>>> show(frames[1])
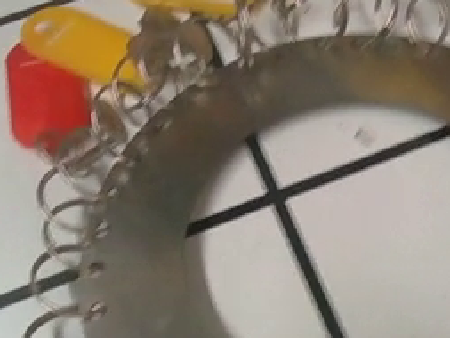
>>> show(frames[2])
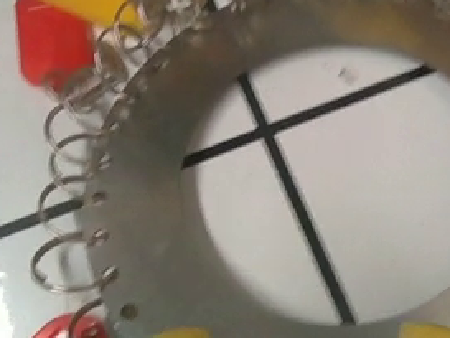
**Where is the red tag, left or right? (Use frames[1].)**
left

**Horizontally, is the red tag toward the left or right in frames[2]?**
left

